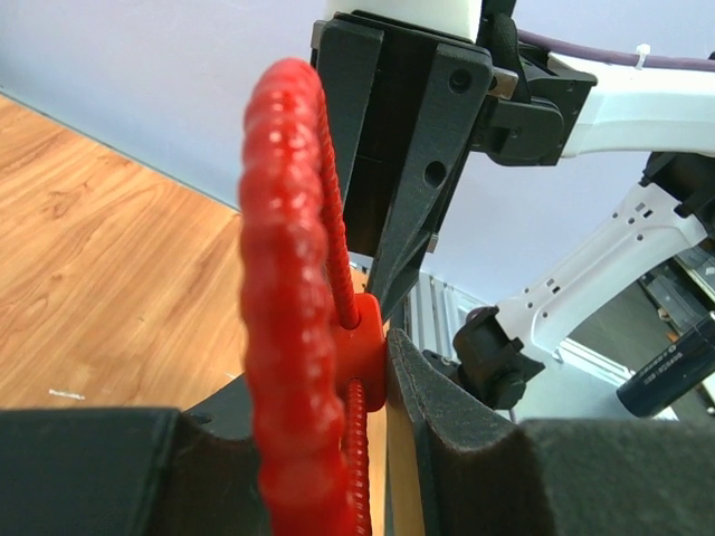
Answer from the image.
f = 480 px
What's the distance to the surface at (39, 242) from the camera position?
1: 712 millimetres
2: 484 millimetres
2
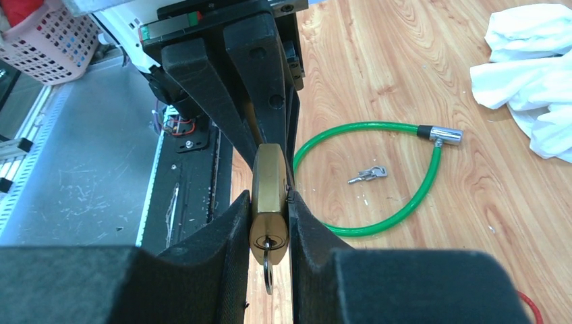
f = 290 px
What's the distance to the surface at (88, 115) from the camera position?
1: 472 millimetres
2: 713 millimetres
2
